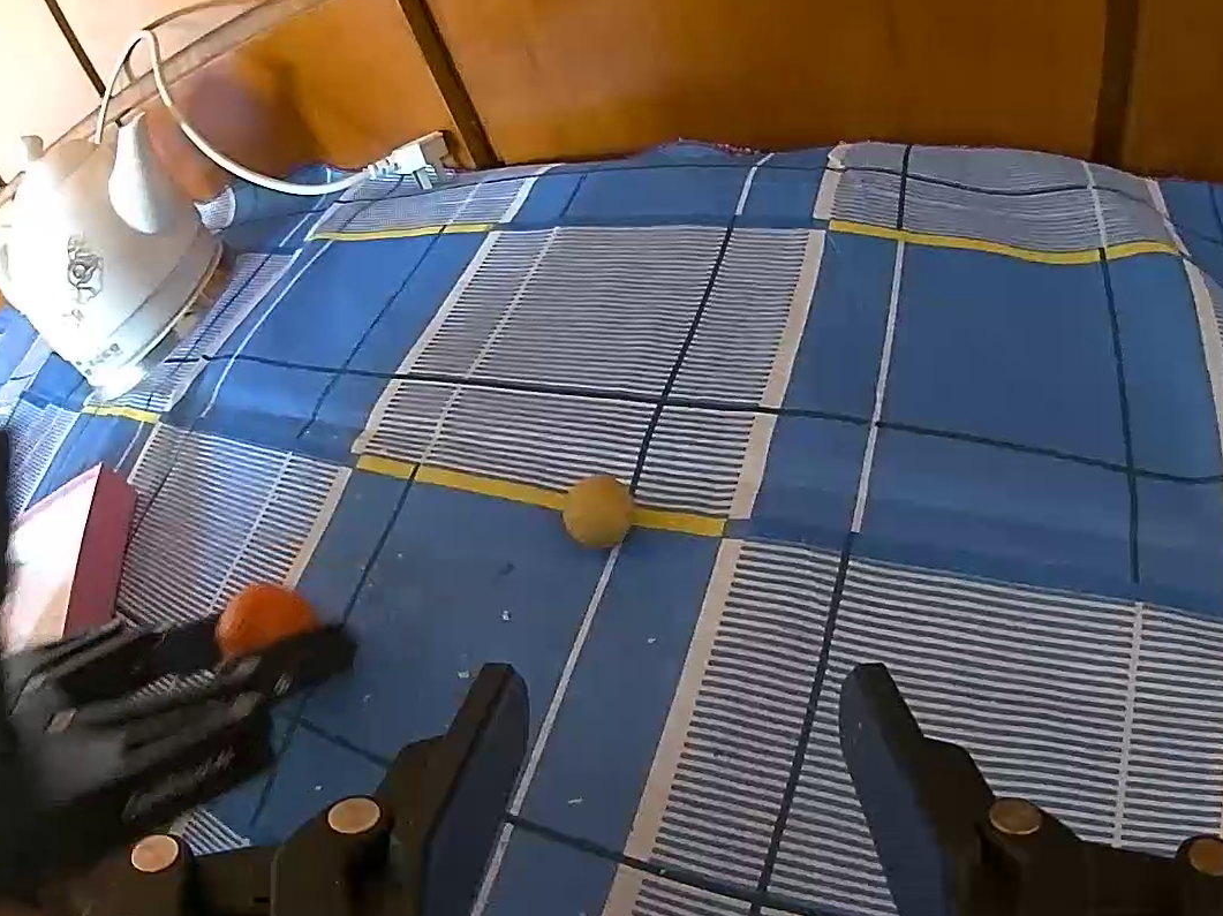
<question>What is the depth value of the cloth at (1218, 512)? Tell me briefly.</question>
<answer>Estimated at 0.188 m.</answer>
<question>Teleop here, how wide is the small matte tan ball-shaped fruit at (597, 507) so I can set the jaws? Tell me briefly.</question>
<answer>I'd say 0.023 m.</answer>
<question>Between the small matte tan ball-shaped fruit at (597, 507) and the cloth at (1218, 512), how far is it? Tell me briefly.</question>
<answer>roughly 0.211 m</answer>
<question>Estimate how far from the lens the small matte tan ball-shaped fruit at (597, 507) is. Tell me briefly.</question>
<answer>0.229 m.</answer>
